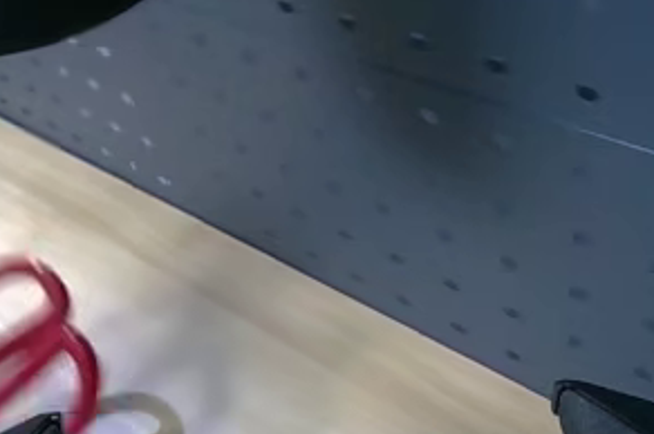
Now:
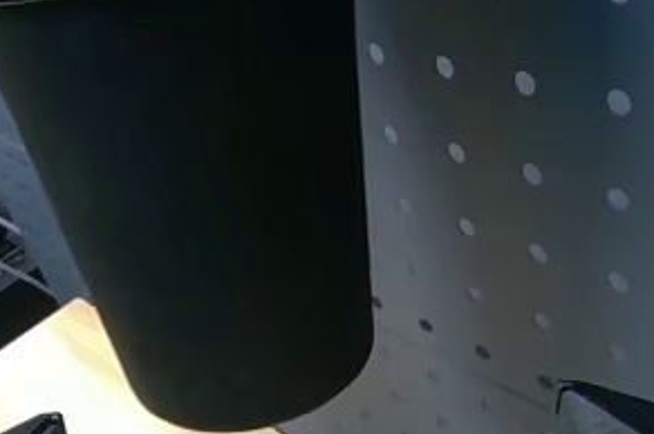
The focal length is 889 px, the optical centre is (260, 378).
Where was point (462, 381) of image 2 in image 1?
[342, 73]
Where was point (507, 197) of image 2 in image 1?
out of view
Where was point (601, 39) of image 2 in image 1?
out of view
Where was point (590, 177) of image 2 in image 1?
out of view
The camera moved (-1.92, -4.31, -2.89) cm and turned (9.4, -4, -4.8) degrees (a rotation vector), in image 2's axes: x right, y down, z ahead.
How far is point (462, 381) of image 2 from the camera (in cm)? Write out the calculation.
In image 1: (342, 73)
Lens distortion: small
With the camera's turn undone = (342, 73) rotated by (-9.4, 4, 4.8) degrees = (419, 237)
Parallax in y = 237 − 381 = -144 px
Pixels from centre = 237 − 378 = -141 px
Depth = (focal length × move down − pixels from centre × move ahead) / parallax = (889 × (-4.31) − (-141) × (-2.89)) / (-144) = (-3831.59 − 407.49) / (-144) = -4239.08 / (-144) = 29.4 cm
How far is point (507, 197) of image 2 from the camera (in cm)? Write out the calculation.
In image 1: out of view, so can't triangulate
Depth by eye ≈ 22.1 cm
